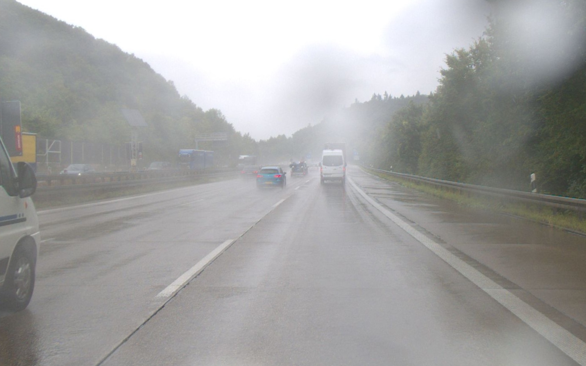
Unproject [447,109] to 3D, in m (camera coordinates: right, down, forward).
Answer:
(11.42, -5.18, 49.61)

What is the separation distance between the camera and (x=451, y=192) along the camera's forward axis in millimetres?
33497

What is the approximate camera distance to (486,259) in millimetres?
10973

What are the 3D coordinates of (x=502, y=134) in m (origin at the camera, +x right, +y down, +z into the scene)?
(11.42, -2.48, 36.54)

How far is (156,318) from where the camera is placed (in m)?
6.77

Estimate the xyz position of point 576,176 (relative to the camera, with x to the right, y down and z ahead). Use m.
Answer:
(11.43, -0.24, 27.01)

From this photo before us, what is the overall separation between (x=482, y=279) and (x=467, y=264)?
3.71ft

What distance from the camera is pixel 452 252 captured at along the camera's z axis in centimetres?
1167

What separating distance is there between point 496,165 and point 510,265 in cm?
2849

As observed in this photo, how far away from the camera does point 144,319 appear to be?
667 centimetres

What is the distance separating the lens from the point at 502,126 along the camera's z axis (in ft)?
124

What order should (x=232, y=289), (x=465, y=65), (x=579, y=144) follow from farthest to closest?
1. (x=465, y=65)
2. (x=579, y=144)
3. (x=232, y=289)

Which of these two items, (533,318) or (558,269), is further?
(558,269)

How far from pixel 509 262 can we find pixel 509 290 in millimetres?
2283

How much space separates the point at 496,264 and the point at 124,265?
216 inches

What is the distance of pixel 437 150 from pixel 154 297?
2337 inches

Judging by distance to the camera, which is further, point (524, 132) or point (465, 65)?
point (465, 65)

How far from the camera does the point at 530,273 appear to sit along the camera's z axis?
9.40 metres

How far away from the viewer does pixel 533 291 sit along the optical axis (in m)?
8.09

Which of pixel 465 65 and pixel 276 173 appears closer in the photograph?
pixel 276 173

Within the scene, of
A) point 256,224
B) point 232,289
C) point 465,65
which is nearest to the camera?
point 232,289

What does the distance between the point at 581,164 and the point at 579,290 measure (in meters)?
20.2

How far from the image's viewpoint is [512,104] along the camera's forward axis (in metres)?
35.2
